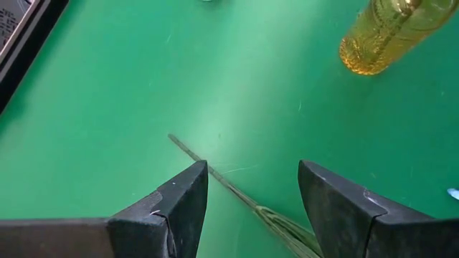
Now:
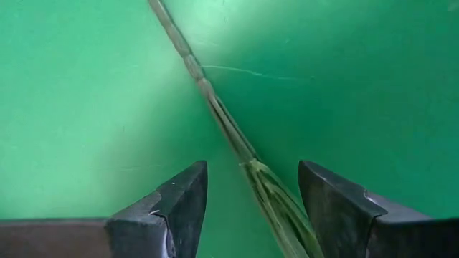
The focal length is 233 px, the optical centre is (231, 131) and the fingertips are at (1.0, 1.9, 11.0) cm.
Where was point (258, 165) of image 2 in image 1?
[260, 207]
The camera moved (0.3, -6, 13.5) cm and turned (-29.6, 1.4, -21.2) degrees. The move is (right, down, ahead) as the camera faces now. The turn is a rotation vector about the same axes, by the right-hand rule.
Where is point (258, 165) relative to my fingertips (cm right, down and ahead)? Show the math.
Match in image 1: (260, 207)
Lens distortion: small
Without the rotation = (260, 207) rotated by (29.6, -1.4, 21.2) degrees = (247, 90)
Shift in y = 90 - 165 = -75 px
Pixels from centre = 90 - 131 = -41 px
Depth = (focal length · move down - pixels from centre · move ahead) / shift = (233 · (-6) - (-41) · 13.5) / (-75) = (-1398 - (-553.5)) / (-75) = -844.5 / (-75) = 11.3 cm
Right of the camera = (x - centre x) · depth / focal length = (258 - 231) · 11.3 / 233 = 1.3 cm
Down from the camera = (y - centre y) · depth / focal length = (165 - 131) · 11.3 / 233 = 1.6 cm
From the fingertips = (right, down, depth) - fingertips = (1.3, 1.6, 11.3) - (1.0, 1.9, 11.0) = (0.3, -0.3, 0.3) cm
Between the fingers? yes
